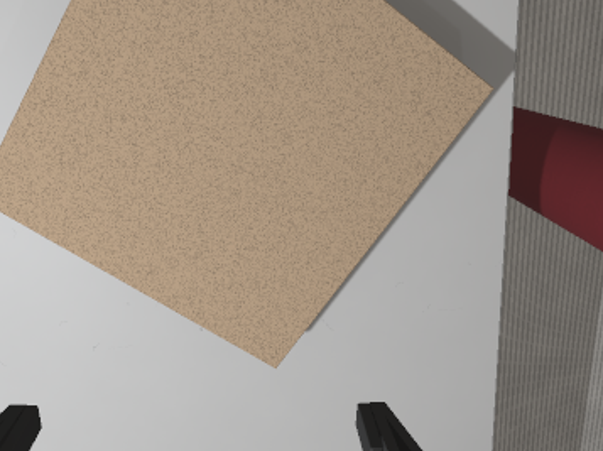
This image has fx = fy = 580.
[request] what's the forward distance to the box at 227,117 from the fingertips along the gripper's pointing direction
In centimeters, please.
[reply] Around 26.3 centimeters forward.
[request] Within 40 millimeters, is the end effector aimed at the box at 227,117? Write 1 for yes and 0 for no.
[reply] 1
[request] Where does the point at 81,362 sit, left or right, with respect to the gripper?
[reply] left
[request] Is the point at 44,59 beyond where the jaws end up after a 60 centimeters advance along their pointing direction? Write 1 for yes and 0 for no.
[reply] 0
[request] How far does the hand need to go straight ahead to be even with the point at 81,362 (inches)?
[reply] 12.4 inches in the pointing direction.
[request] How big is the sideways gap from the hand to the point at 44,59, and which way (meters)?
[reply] Probably 0.106 meters left.
